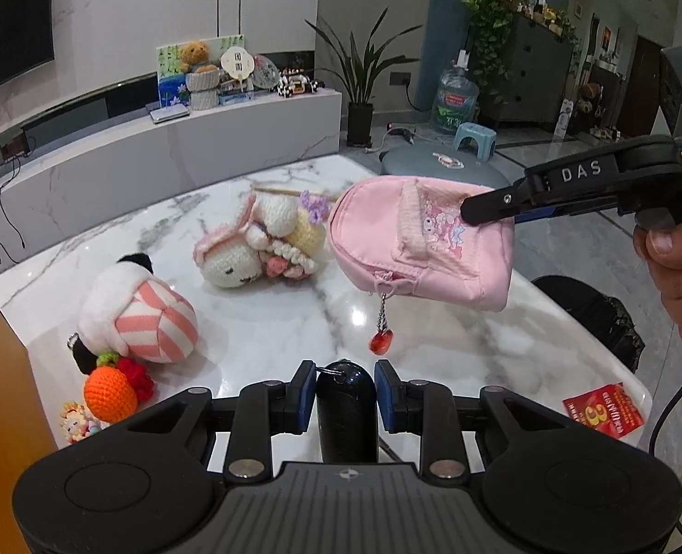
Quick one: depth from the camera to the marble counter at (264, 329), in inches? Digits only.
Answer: 10.9
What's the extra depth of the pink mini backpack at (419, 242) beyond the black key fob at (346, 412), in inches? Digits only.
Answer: 2.8
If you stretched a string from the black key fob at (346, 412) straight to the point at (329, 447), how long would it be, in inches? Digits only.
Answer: 0.7
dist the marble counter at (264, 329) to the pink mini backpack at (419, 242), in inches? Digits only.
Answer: 5.9
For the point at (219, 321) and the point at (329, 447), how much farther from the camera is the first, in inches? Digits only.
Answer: 6.2
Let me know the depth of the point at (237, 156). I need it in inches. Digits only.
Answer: 51.6
